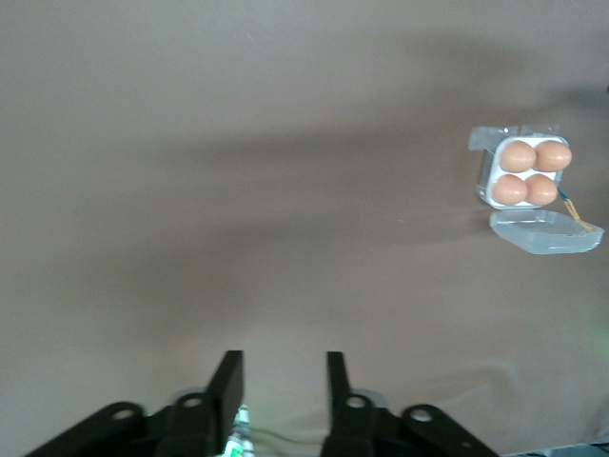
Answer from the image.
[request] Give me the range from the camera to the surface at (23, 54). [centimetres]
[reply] I'd estimate 38.4 cm.
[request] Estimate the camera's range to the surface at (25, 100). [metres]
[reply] Approximately 0.401 m.
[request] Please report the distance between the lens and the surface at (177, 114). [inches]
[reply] Estimated at 16.9 in.
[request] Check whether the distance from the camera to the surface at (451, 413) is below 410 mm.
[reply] no
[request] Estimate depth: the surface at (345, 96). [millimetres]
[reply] The surface at (345, 96) sits about 448 mm away.
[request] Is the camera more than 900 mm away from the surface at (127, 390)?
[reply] no
